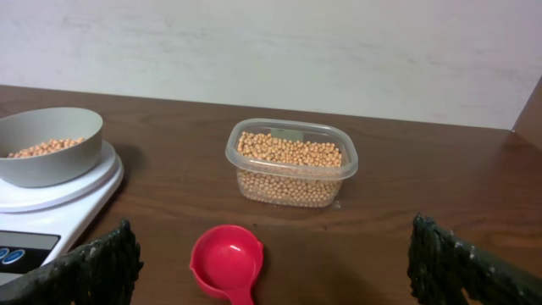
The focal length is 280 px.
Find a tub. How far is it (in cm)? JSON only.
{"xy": [292, 165], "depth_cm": 30.2}
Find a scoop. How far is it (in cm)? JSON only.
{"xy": [224, 263], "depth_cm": 26.1}
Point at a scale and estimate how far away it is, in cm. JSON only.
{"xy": [59, 213], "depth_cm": 28.5}
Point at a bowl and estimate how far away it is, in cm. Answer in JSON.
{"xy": [47, 161], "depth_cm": 26.4}
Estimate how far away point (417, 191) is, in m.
0.398
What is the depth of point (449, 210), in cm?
36.7
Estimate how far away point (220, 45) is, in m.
0.551
